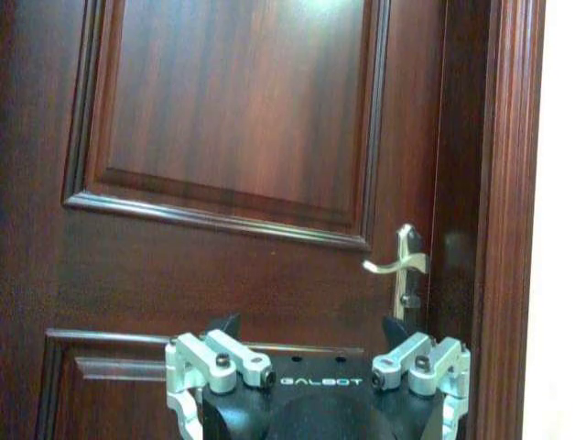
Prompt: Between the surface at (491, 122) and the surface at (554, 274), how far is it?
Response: Approx. 20.8 centimetres

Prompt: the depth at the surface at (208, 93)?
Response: Approx. 43.9 centimetres

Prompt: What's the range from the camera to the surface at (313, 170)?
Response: Approx. 47.3 centimetres

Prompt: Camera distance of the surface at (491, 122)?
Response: Approx. 43.6 centimetres

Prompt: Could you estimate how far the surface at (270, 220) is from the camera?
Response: Approx. 45.5 centimetres

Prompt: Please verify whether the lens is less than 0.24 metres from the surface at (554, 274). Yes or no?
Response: No

